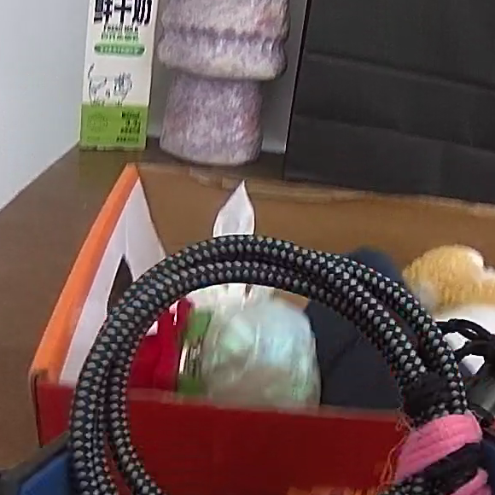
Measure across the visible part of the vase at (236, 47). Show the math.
Real size: about 12.8 cm
Edges: (157, 39), (285, 52)
Size in the image = sqrt((285 - 157)^2 + (52 - 39)^2) = 129 px
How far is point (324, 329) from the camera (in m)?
0.31
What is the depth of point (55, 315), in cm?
22.4
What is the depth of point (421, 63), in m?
0.59
